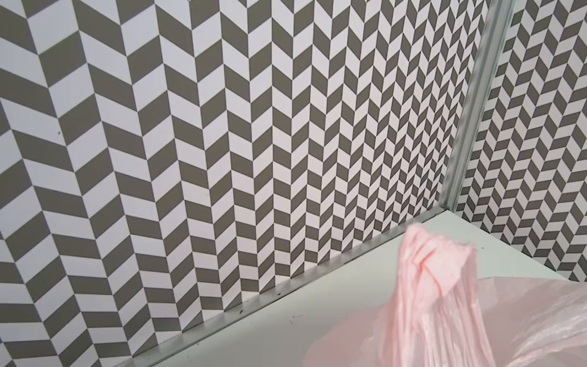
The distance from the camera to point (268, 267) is 45.8 cm.
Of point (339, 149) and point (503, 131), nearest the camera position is point (339, 149).
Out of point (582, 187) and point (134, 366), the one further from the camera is point (582, 187).
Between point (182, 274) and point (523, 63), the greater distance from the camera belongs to point (523, 63).
